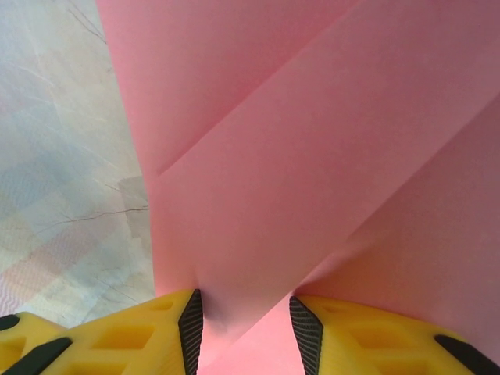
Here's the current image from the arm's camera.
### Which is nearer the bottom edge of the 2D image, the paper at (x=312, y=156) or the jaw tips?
the jaw tips

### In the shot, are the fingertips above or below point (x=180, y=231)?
below

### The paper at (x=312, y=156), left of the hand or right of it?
right

